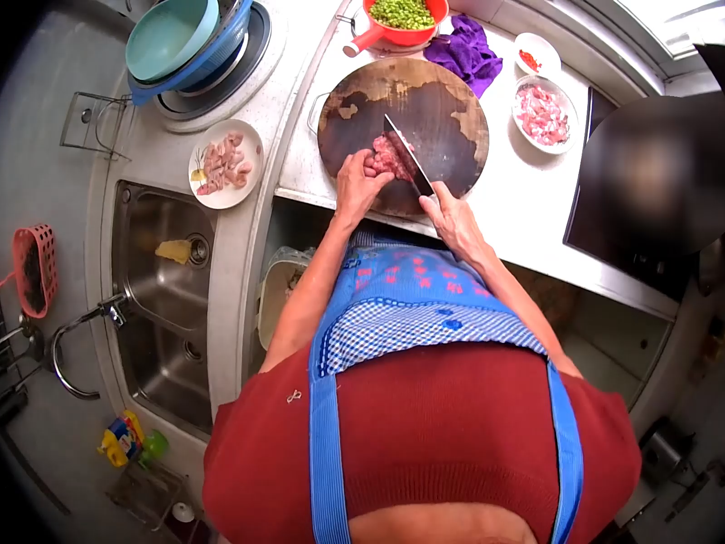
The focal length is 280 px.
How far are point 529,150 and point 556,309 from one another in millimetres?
1402

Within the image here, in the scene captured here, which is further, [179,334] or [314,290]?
[179,334]

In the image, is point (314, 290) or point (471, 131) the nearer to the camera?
point (314, 290)

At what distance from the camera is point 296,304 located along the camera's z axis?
371mm

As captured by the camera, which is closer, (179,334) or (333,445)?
(333,445)

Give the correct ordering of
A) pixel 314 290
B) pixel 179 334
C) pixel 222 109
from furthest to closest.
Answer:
pixel 179 334 > pixel 222 109 > pixel 314 290

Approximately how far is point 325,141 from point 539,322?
47.1 centimetres

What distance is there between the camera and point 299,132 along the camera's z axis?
50.5 centimetres

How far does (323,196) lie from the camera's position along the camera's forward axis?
0.531 meters

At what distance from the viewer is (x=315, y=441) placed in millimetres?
164

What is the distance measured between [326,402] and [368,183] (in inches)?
12.43

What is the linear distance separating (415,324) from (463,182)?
35.4cm

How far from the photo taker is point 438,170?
0.473 m

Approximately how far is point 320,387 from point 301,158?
45.7 centimetres

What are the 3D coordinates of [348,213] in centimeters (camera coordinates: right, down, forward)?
(-2.1, -8.4, 39.1)

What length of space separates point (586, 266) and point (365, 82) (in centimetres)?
66.4

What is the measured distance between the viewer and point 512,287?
0.347m

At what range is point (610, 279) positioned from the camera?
533 millimetres

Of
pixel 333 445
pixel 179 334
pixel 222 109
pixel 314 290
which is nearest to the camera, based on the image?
pixel 333 445

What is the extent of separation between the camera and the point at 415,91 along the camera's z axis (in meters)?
0.440

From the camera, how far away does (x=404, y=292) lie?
290 millimetres

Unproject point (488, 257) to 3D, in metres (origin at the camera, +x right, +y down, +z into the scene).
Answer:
(0.175, -0.019, 0.361)

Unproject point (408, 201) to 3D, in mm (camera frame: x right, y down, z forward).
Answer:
(85, -133, 513)
